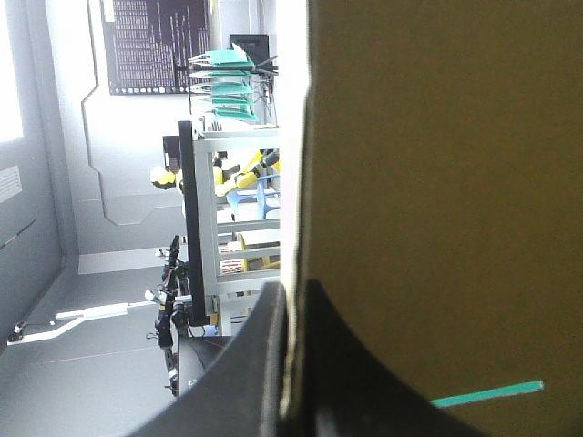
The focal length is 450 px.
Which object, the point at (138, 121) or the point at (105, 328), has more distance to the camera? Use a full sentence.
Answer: As for the point at (138, 121) and the point at (105, 328), the farther away is the point at (138, 121).
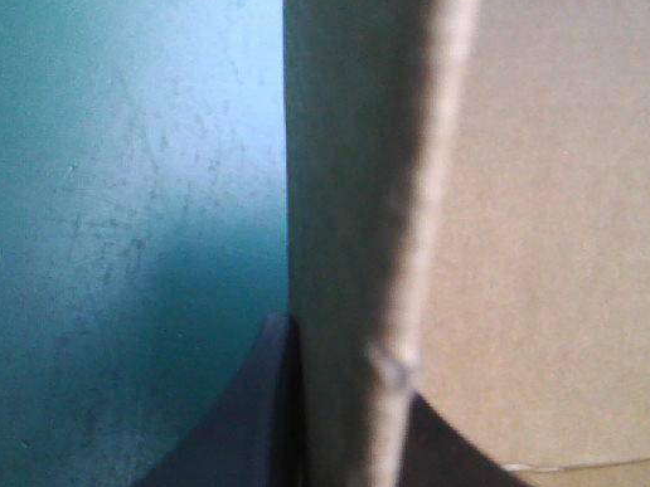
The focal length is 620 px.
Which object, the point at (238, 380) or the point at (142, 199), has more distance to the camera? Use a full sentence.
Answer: As for the point at (238, 380) and the point at (142, 199), the farther away is the point at (142, 199).
